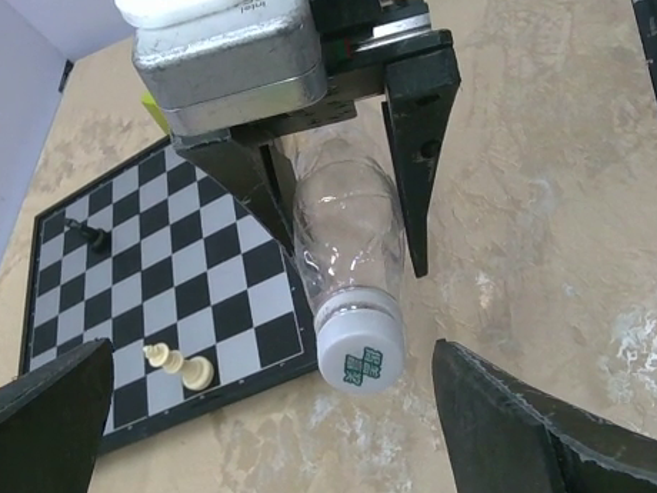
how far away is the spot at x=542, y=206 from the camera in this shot About 39.2 cm
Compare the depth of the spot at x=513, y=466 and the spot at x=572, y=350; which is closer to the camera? The spot at x=513, y=466
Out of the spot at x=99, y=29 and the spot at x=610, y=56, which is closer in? The spot at x=610, y=56
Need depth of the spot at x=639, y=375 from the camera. About 31.8 cm
